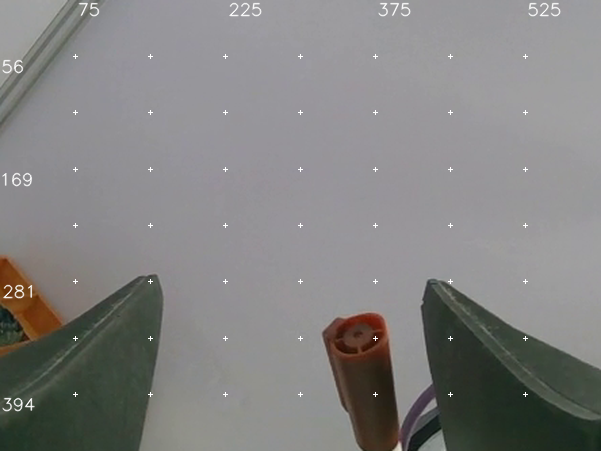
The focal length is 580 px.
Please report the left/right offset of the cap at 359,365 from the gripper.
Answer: 1.4 centimetres right
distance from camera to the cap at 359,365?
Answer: About 11.9 centimetres
